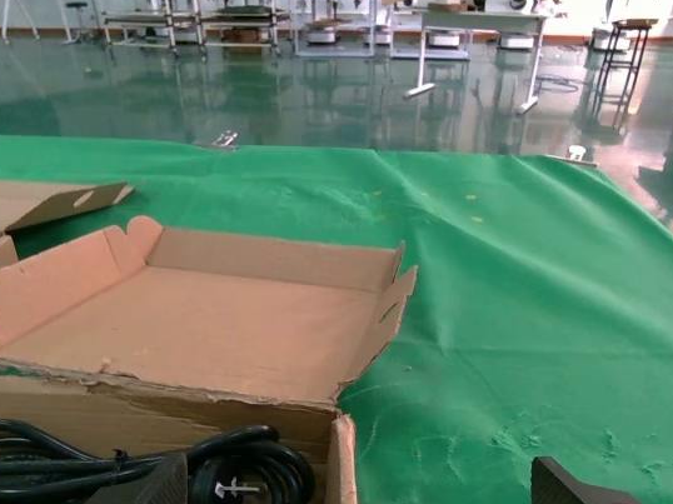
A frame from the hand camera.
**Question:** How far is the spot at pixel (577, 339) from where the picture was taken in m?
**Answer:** approx. 0.36 m

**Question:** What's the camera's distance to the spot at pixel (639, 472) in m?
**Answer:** approx. 0.26 m

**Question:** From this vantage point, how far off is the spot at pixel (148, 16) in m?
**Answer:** approx. 5.03 m

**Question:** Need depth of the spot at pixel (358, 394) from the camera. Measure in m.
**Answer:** approx. 0.32 m

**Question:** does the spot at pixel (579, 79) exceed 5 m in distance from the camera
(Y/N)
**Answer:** N

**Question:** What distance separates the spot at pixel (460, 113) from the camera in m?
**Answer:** approx. 3.22 m

